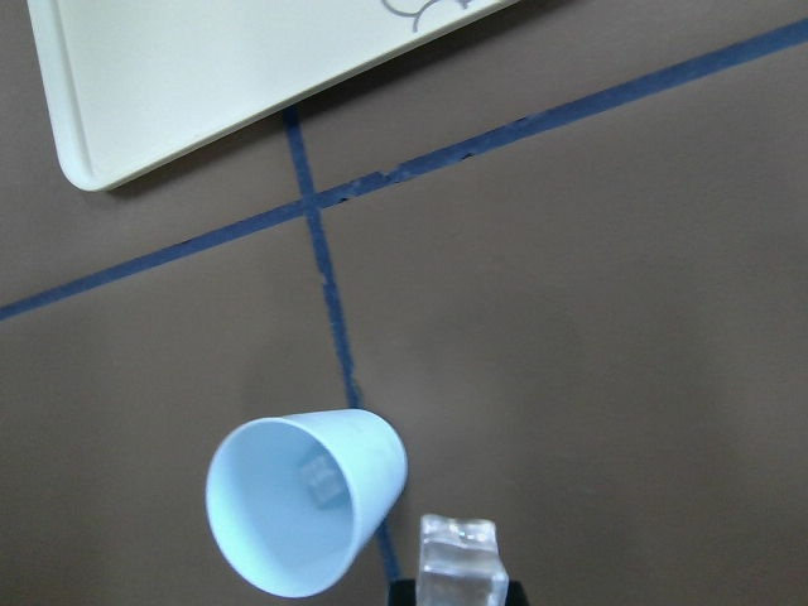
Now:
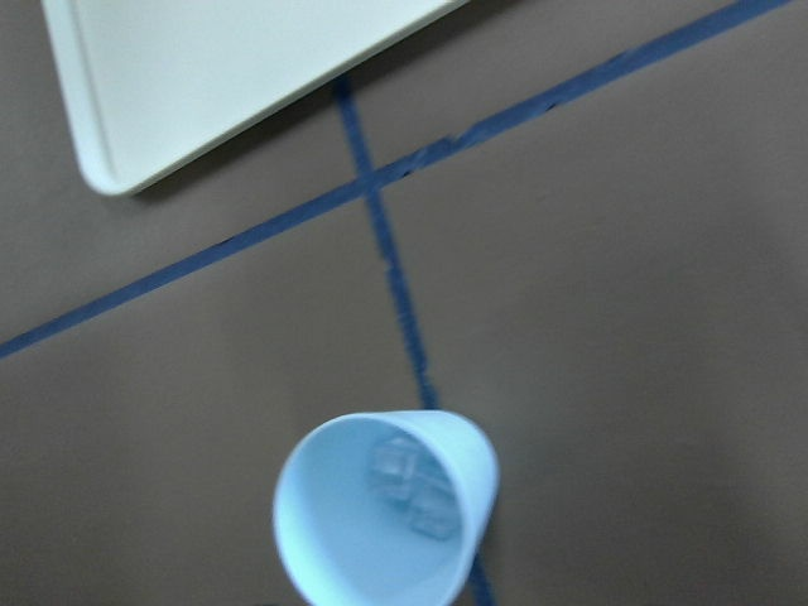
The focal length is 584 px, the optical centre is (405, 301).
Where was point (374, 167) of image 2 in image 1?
[316, 190]
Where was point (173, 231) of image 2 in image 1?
[141, 228]
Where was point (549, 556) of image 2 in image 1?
hidden
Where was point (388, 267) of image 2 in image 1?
[324, 280]
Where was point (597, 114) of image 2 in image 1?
[505, 167]
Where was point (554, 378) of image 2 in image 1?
[453, 389]
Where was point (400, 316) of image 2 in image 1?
[332, 324]
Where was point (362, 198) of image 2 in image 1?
[305, 217]
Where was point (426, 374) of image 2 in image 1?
[352, 376]
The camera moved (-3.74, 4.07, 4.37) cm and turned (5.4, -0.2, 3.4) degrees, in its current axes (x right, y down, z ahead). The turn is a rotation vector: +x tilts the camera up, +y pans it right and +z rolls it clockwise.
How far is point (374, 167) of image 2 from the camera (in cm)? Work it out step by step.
Match in image 1: (316, 190)
Lens distortion: small
With the camera's turn undone = (316, 190) rotated by (-5.4, 0.2, -3.4) degrees = (314, 252)
Shift in y = 252 - 167 = 85 px
Pixels from centre = 252 - 301 = -49 px
Depth = (focal length * move down - pixels from centre * move ahead) / shift = (584 * 4.07 - (-49) * 4.37) / 85 = (2376.88 - (-214.13)) / 85 = 2591.01 / 85 = 30.5 cm
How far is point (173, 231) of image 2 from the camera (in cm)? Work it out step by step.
Match in image 1: (141, 228)
Lens distortion: small
With the camera's turn undone = (141, 228) rotated by (-5.4, 0.2, -3.4) degrees = (143, 299)
Shift in y = 299 - 231 = 68 px
Pixels from centre = 299 - 301 = -2 px
Depth = (focal length * move down - pixels from centre * move ahead) / shift = (584 * 4.07 - (-2) * 4.37) / 68 = (2376.88 - (-8.74)) / 68 = 2385.62 / 68 = 35.1 cm
